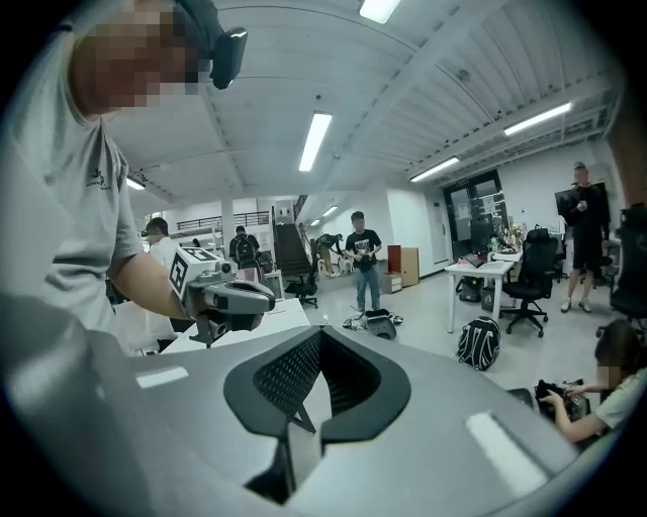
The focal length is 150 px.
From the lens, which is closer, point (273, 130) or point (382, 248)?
point (273, 130)

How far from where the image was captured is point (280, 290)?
9.888ft

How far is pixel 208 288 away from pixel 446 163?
3.594 metres

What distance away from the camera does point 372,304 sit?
2222mm

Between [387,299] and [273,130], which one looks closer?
[273,130]

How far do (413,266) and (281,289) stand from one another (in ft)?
9.862

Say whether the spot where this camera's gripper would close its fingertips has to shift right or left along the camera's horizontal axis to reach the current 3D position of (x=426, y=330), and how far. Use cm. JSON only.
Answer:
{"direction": "right", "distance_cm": 120.5}

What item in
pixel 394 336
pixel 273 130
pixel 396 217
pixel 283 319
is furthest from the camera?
pixel 396 217

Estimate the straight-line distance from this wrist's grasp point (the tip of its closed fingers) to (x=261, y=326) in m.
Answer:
0.762

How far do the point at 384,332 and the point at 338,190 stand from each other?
351.6cm

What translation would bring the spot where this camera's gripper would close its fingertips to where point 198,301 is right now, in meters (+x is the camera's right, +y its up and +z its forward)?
(-0.183, -0.020, 0.078)

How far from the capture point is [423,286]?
309.9 centimetres

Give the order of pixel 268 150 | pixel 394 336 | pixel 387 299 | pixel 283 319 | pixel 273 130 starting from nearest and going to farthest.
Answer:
pixel 283 319, pixel 394 336, pixel 273 130, pixel 268 150, pixel 387 299

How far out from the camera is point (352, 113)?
1.631 metres

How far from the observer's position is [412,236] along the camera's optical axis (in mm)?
3516

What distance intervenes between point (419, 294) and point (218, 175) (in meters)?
4.750

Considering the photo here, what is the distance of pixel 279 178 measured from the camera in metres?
3.285

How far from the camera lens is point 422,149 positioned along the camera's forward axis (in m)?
2.460

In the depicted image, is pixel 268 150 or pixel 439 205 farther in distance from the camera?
pixel 439 205

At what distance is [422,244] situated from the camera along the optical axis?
3612mm

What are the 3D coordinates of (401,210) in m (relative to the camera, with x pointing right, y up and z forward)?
(1.866, 1.038, 3.440)

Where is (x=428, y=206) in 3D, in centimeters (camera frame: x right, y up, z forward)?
(290.7, 131.7, 375.9)

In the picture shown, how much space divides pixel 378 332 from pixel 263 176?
3.640 metres

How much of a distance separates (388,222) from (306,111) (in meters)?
2.782

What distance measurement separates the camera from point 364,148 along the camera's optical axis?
249.3 cm

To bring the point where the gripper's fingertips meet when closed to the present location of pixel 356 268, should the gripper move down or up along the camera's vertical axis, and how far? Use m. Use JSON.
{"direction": "down", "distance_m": 0.164}

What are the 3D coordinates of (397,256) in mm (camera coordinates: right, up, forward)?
(1616, -91, 3226)
